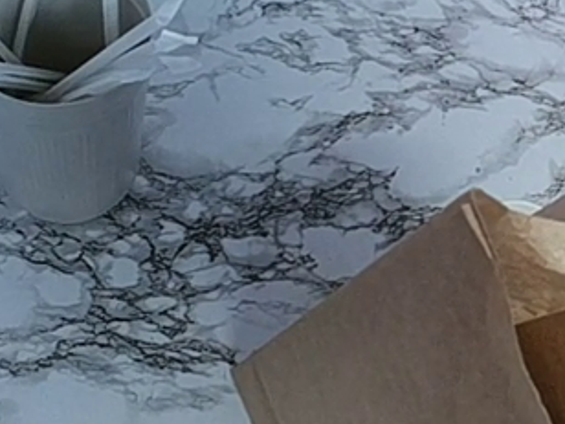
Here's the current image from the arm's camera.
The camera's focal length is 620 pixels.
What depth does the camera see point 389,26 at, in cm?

~54.6 centimetres

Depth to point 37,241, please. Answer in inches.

~15.8 inches

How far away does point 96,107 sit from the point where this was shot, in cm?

~29.0 centimetres

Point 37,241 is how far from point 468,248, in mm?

~338 millimetres

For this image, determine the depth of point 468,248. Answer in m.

~0.135 metres

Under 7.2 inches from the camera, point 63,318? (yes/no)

no

